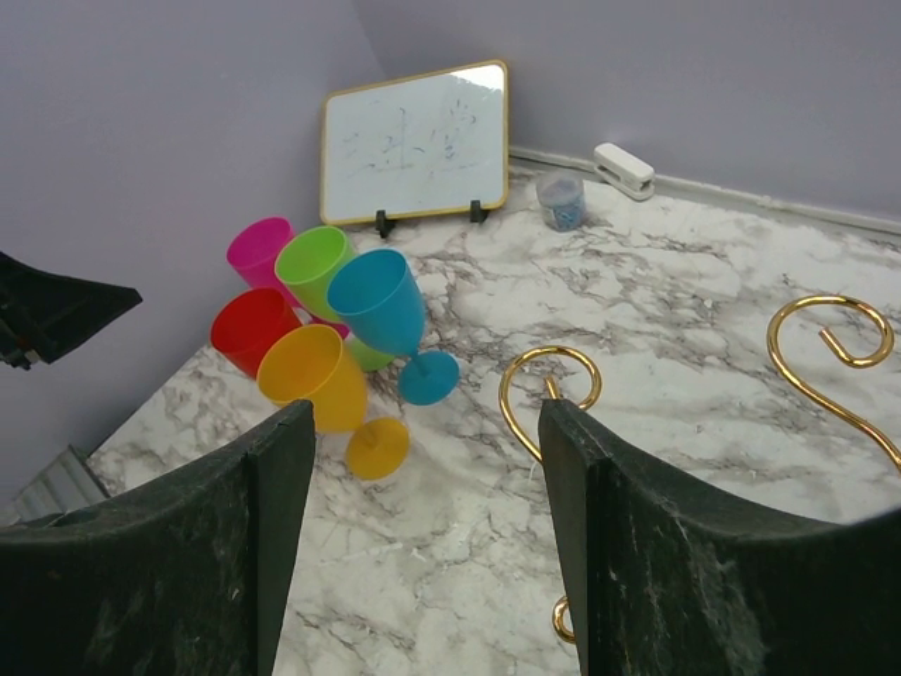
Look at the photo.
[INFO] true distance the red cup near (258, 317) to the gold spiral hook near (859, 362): 0.578 metres.
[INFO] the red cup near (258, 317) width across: 0.084 metres.
